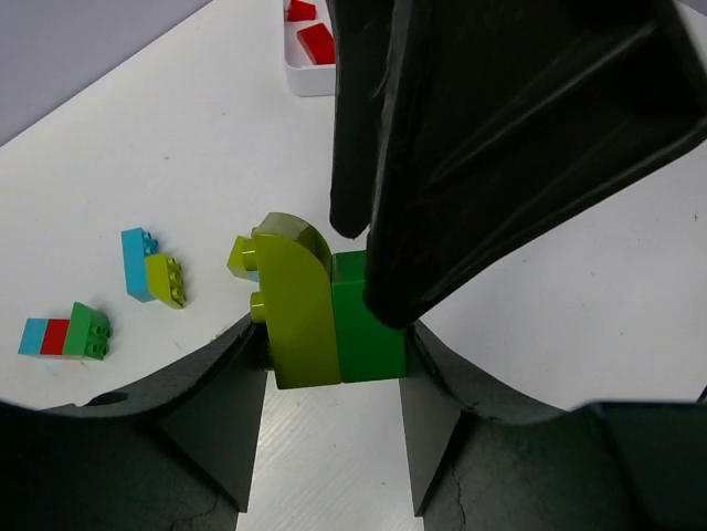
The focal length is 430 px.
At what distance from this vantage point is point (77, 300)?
0.415 meters

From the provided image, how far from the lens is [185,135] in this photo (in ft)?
1.568

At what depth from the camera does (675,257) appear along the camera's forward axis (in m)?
0.433

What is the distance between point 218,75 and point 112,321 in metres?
0.302

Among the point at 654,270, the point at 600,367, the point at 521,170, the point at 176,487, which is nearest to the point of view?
the point at 176,487

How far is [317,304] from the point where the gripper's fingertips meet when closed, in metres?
0.032

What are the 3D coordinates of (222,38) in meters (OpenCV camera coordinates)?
(-0.159, -0.282, 0.526)

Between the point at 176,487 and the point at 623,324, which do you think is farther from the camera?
the point at 623,324

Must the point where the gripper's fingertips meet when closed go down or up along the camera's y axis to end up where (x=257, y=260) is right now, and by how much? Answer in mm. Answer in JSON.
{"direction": "up", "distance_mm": 20}

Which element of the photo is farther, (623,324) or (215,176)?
(215,176)

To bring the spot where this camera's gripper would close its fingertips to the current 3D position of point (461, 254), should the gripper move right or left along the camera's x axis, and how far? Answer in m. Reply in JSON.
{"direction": "right", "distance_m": 0.031}

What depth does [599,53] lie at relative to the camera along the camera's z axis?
0.077 meters

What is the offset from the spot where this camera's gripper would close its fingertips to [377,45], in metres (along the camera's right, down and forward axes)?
(0.015, -0.095, 0.001)

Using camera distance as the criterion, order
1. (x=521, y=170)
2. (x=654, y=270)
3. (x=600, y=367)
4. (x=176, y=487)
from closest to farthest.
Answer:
1. (x=176, y=487)
2. (x=521, y=170)
3. (x=600, y=367)
4. (x=654, y=270)

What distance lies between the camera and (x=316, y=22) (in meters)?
0.530

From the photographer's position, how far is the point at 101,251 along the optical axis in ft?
1.417

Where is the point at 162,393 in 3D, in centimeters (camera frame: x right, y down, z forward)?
(-3.4, 2.2, 7.7)

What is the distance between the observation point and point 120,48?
501mm

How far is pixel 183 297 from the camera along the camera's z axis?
41.1 centimetres

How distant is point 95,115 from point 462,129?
52.9cm

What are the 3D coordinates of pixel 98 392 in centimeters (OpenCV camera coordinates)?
(-22.9, 11.2, 38.7)

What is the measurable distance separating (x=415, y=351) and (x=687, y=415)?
3.03 inches

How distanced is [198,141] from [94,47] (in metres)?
0.159

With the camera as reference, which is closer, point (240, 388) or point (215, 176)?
point (240, 388)

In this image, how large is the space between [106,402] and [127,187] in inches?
17.48

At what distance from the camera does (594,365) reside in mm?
397

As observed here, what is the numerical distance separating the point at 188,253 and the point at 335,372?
0.347 meters
